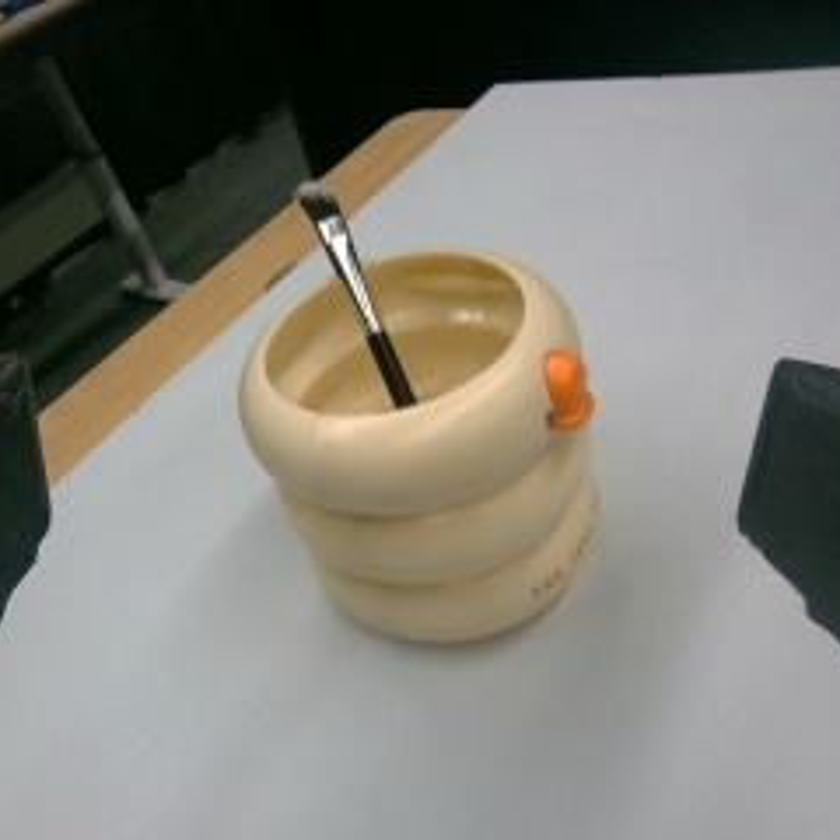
Between the brush and the knob, the one lying at greater depth is the brush.
The real-world width of the holder is close to 0.10 m.
The distance between the lens and the holder is 0.19 m.
